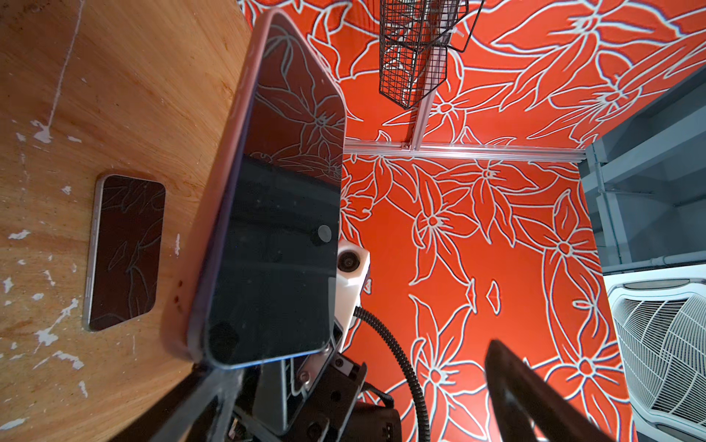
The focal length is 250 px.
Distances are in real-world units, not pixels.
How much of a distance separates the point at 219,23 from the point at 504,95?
0.64 meters

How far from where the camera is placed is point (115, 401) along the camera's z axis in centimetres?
27.1

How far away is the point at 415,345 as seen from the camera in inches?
27.38

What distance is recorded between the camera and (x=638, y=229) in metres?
2.12

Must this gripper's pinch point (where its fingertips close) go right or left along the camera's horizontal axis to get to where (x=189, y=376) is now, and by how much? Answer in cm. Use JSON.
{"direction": "left", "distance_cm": 5.1}

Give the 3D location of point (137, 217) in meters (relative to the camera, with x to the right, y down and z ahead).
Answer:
(-0.247, 0.004, 0.278)

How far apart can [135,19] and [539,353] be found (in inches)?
39.20

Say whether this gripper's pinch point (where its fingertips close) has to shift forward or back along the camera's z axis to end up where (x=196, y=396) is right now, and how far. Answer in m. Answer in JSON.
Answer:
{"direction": "back", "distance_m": 0.023}

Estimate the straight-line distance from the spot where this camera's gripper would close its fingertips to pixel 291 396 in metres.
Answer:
0.07

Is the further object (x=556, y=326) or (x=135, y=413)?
(x=556, y=326)

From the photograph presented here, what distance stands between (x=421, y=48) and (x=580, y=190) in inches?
27.08

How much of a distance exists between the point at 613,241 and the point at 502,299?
2.38 m

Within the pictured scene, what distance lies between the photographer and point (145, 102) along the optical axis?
288 mm

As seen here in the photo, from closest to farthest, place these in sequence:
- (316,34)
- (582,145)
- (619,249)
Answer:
(316,34)
(582,145)
(619,249)

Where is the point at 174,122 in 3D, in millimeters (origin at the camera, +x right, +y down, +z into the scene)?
(-244, -114, 330)

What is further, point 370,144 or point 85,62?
point 370,144

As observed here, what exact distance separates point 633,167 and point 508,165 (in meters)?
2.10

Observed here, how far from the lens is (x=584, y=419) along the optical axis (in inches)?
2.33

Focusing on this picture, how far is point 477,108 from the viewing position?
26.79 inches

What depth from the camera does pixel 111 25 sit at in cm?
24.9

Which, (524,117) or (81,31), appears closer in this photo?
(81,31)

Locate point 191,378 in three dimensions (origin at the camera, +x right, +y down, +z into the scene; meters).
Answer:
(-0.049, 0.046, 0.074)

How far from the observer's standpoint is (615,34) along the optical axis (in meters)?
0.47

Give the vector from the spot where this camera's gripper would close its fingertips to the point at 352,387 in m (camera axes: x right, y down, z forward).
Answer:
(-0.003, 0.061, 0.074)

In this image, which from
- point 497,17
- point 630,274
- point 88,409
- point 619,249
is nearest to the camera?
point 88,409

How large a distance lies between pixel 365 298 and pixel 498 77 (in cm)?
64.0

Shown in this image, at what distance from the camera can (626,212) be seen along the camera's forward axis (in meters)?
2.18
